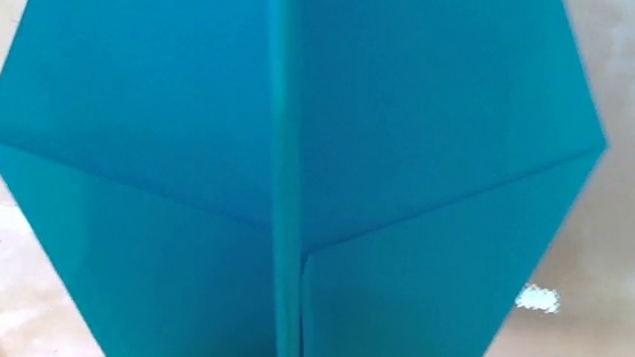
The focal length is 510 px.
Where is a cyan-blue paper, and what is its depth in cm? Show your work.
Location: (291, 134)
Edges: (0, 171), (590, 171)
Size in the image = 590 − 0 = 590 px
Physical size ≈ 13.4 cm
Depth = focal length × physical size ÷ size in the image = 510 × 13.4 ÷ 590 = 11.6 cm
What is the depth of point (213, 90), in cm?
11.3
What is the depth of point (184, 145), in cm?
11.4
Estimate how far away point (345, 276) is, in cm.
11.0
